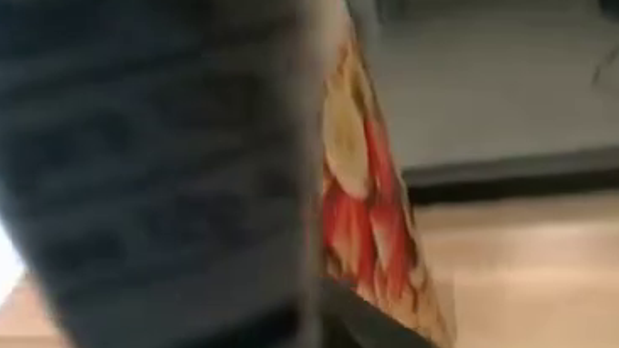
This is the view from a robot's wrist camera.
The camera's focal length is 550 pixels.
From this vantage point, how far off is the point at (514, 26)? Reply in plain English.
In this image, the depth of the point at (514, 26) is roughly 2441 mm.

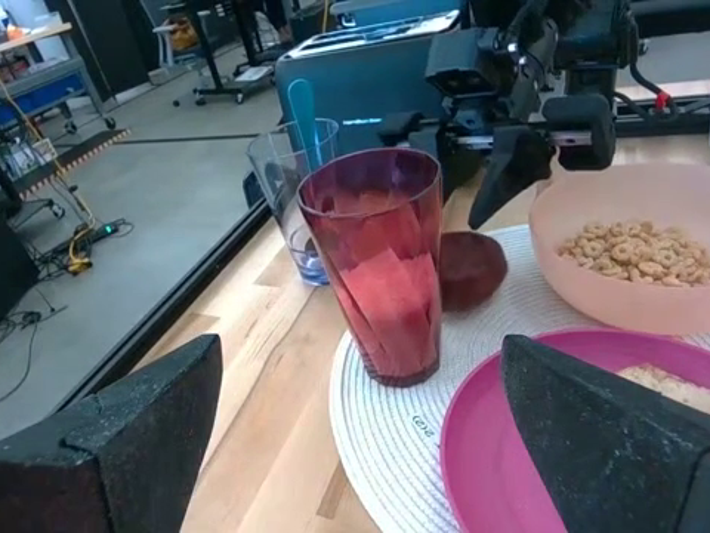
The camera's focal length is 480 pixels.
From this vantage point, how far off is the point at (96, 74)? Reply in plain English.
In this image, the depth of the point at (96, 74) is roughly 4554 mm.

